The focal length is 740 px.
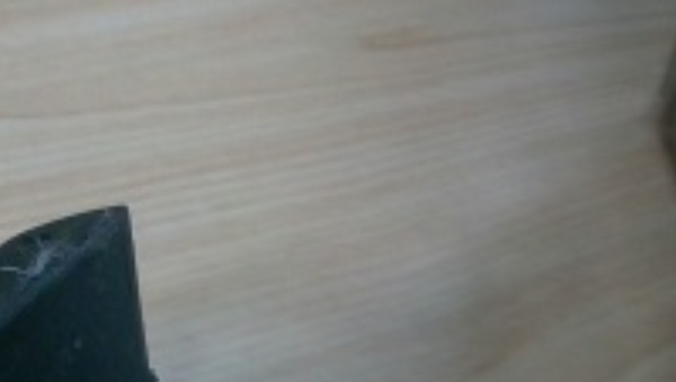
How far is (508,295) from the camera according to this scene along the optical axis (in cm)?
14.5

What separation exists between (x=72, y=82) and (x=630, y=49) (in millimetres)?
147

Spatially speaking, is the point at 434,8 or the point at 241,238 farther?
the point at 434,8

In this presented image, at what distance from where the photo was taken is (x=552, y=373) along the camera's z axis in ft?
0.436

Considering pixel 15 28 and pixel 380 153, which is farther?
pixel 15 28

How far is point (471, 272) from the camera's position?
0.485ft

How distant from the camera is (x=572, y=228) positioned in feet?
0.516

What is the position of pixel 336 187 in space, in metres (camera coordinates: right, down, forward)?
(0.000, -0.001, 0.161)

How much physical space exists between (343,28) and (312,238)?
0.233ft

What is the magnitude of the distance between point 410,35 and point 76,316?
140mm

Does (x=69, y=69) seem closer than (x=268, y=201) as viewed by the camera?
No

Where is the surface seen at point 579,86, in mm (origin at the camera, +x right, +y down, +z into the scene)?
(64, -28, 190)

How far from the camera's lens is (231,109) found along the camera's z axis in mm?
175

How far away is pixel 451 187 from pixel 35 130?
9.0cm

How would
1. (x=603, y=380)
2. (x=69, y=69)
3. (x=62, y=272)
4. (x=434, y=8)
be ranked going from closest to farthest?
(x=62, y=272), (x=603, y=380), (x=69, y=69), (x=434, y=8)

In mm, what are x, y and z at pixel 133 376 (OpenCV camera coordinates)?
(-24, 22, 91)

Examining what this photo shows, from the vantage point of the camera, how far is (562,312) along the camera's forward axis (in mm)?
142

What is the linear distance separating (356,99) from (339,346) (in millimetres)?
68

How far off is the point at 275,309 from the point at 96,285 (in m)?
0.060

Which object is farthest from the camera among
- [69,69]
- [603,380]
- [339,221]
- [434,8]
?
[434,8]

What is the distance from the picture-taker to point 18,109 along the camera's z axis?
0.171 metres

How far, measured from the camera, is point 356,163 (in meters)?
0.166

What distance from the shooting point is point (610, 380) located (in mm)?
133
